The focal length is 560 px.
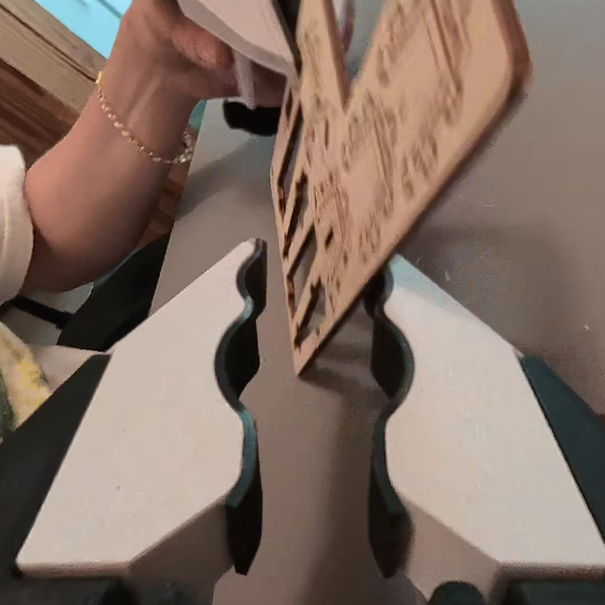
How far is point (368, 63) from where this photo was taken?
0.362 feet

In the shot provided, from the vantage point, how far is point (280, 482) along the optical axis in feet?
0.637

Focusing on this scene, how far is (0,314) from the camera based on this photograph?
1140 millimetres

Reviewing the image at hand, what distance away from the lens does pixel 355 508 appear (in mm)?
166
